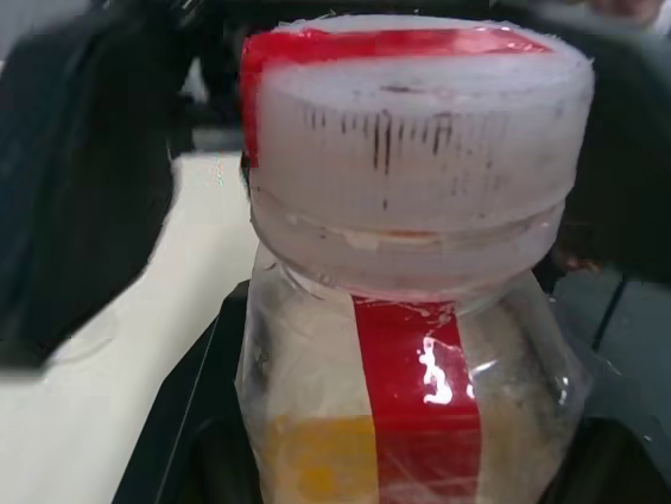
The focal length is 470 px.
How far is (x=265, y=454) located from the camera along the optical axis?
6.0 centimetres

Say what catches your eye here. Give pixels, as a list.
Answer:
- bottle (415, 375)

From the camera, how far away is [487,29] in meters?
0.061

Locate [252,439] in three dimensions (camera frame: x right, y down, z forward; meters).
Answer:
(-0.011, 0.024, 0.060)

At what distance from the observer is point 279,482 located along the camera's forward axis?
0.198 ft

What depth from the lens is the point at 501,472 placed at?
0.060 metres

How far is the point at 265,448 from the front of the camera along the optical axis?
2.36 inches

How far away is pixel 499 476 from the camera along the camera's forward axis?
0.060m

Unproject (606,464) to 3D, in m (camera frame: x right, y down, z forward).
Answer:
(0.034, 0.027, 0.058)

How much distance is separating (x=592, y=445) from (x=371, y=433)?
0.029m

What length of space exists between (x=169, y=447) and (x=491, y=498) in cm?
4.1

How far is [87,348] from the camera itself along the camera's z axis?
30.6 centimetres

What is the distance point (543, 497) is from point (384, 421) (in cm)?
2.7

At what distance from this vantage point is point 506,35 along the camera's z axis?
60 millimetres
